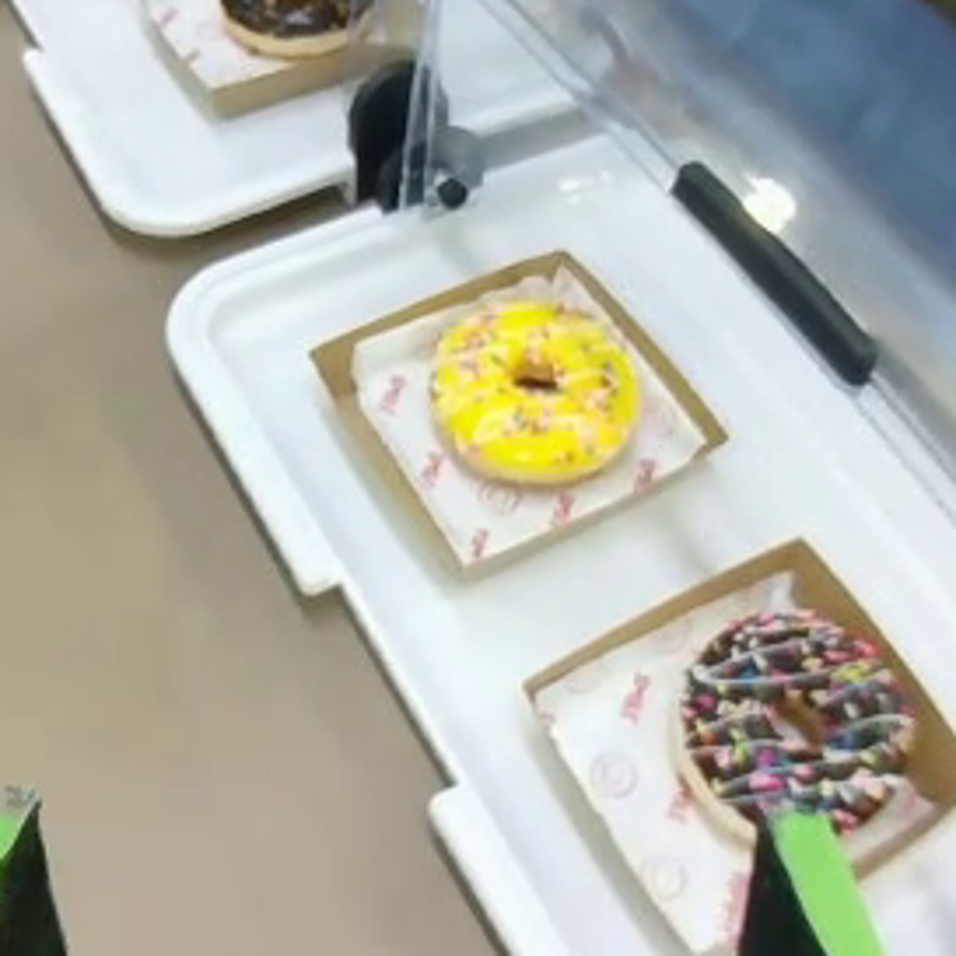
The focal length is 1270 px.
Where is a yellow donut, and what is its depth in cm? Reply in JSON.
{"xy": [530, 376], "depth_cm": 55.3}
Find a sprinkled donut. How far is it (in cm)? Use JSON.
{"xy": [796, 716], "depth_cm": 45.1}
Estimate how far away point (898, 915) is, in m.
0.42
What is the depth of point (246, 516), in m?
0.55
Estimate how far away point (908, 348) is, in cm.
35.5
